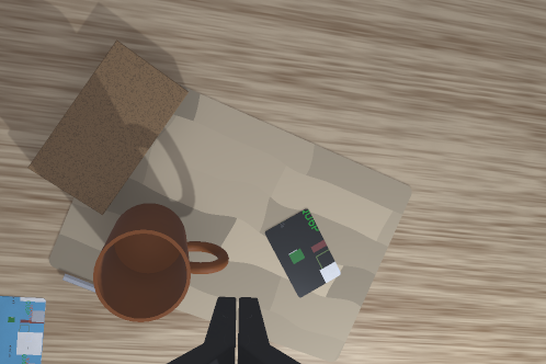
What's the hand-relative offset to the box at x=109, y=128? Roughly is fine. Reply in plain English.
Roughly 124 millimeters to the left, 10 millimeters up and 311 millimeters forward.
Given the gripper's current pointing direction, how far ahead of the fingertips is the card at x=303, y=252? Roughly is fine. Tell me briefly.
346 millimeters from the fingertips.
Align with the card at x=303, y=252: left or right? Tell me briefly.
Confirmed: right.
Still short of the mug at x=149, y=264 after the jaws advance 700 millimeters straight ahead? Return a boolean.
False
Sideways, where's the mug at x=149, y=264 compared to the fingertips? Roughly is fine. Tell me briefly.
Roughly 93 millimeters to the left.
